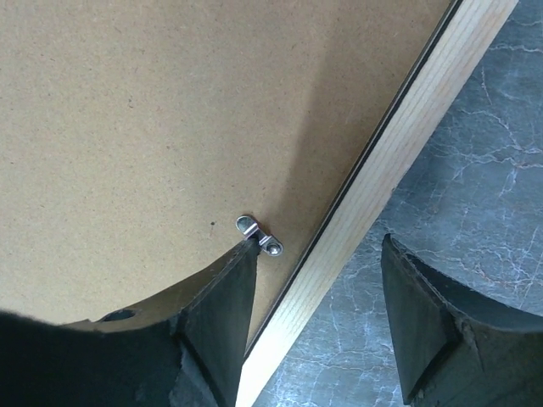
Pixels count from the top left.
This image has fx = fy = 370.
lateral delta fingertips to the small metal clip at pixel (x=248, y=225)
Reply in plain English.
Compared with the fingertips, the small metal clip at pixel (x=248, y=225) sits off to the side by 2.8 centimeters to the left.

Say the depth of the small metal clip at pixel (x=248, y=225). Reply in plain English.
From the lens, the small metal clip at pixel (x=248, y=225) is about 14.9 centimeters away.

